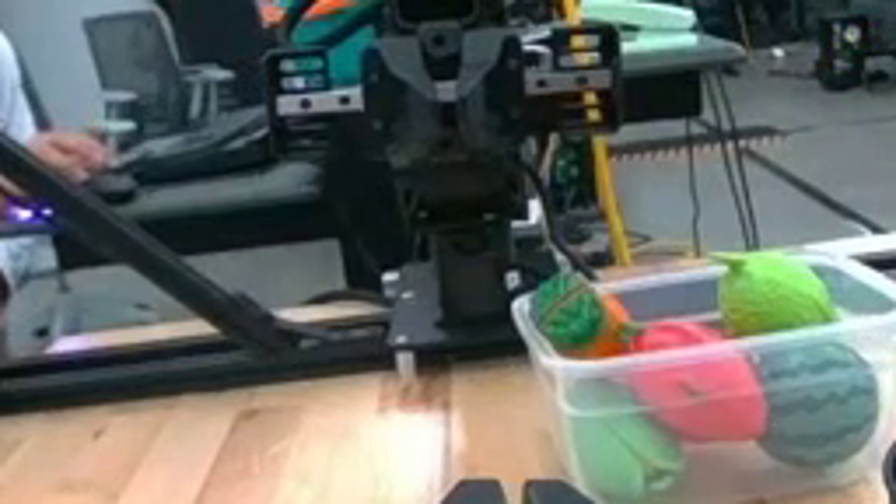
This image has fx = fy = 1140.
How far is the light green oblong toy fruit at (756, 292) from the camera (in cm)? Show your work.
True size ~ 4.9 cm
Edge pixels: (718, 298), (822, 283)
Size in pixels = sqrt((822 - 718)**2 + (298 - 283)**2) = 105 px
Depth = focal length * true size / size in pixels = 1140 * 4.9 / 105 = 53.2 cm
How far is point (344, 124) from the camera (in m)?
0.61
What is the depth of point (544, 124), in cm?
60.7
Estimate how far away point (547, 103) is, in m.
0.60
